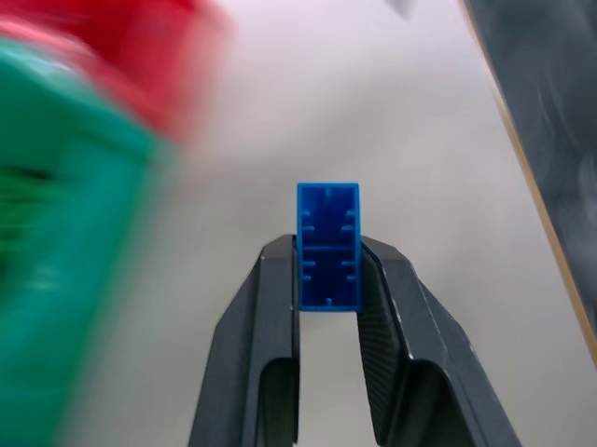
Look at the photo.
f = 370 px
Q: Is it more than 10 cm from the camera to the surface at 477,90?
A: Yes
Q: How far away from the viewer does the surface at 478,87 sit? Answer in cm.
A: Around 26.3 cm
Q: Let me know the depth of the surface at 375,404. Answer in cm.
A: Around 7.2 cm
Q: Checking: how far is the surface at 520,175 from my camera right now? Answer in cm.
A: Around 21.4 cm
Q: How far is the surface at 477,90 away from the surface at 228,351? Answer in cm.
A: Around 27.0 cm
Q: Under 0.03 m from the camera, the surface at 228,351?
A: No
